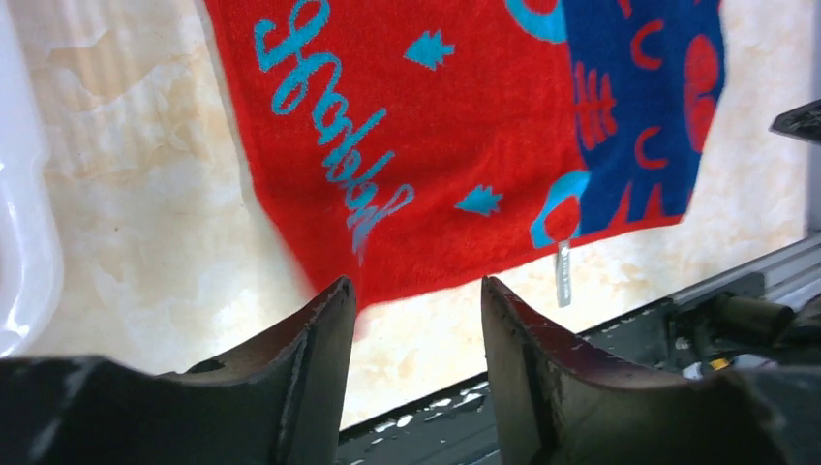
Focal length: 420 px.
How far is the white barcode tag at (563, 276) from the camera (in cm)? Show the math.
Real size ≈ 6.0 cm
Edge pixels: (562, 241), (564, 306)
Apparent size = √((564 - 562)² + (306 - 241)²) = 65 px
Depth = focal length · real size / apparent size = 420 · 6.0 / 65 = 38.8 cm
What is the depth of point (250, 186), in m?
0.245
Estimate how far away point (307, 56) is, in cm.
24.9
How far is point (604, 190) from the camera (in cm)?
38.3
